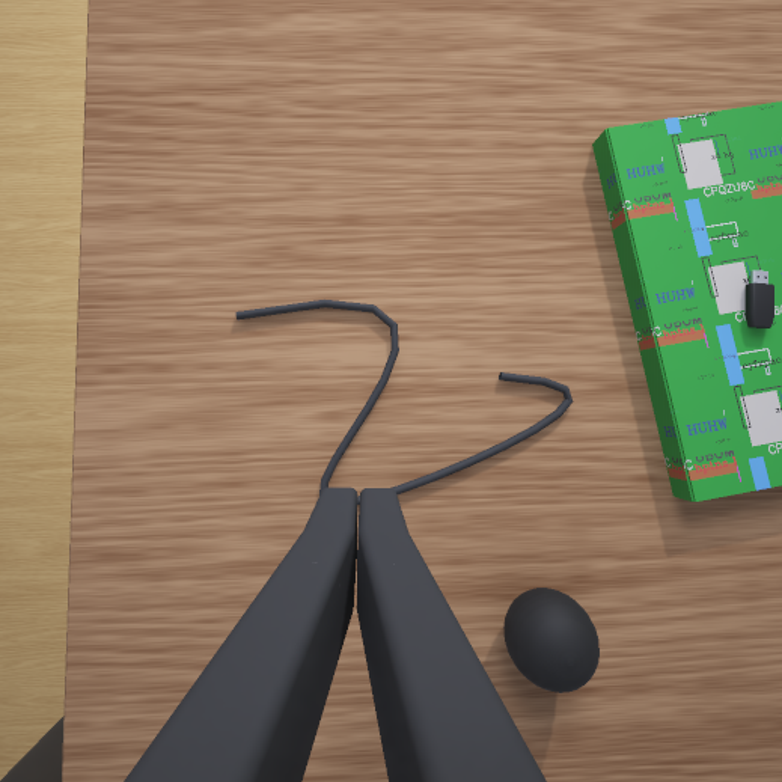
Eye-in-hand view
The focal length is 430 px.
1. I need to line up with point x=760, y=570. How far sideways? No need to be exact.
Just about 20 centimetres right.
2. Up-down offset from the TCP line to the ball at x=552, y=639, per the wrist camera? No need to be exact.
Target offset 8 centimetres down.
3. How far forward must the end effector still travel before its fingertips draw even with the book at x=693, y=281? No need to be exact.
The book at x=693, y=281 is 12 centimetres ahead.
4. What distance along the pointing axis separates the jaws from the plug at x=760, y=300? No need to be exact.
Something like 11 centimetres.
5. What left/right and up/down correction puts the book at x=693, y=281 dead ahead of the jaws? No need to be exact.
Move 17 centimetres right and 6 centimetres up to align with the book at x=693, y=281.
6. Along the tool's pointing axis, how far past the tip is the ball at x=552, y=639? No need to be exact.
Looks like 5 centimetres.
7. how much sideways and how much vertical for the gripper to target the plug at x=760, y=300
No need to be exact.
Move the gripper 19 centimetres right and 5 centimetres up.
8. What is the fingertip distance to point x=595, y=485? No need to be exact.
Point x=595, y=485 is 16 centimetres away.
